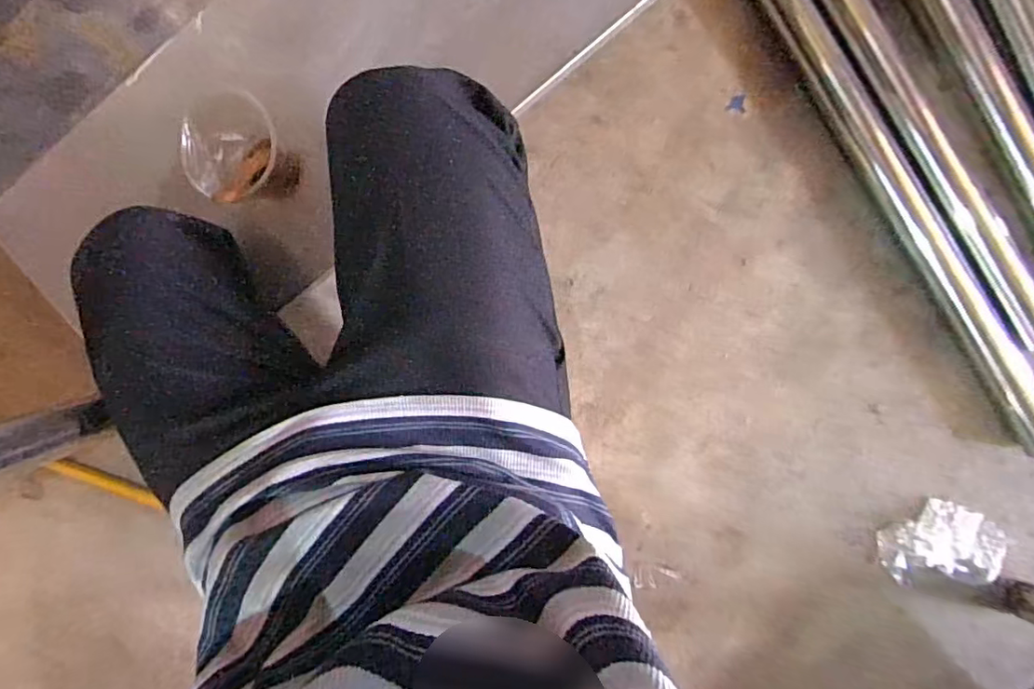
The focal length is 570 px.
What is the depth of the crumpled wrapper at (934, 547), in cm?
78.7
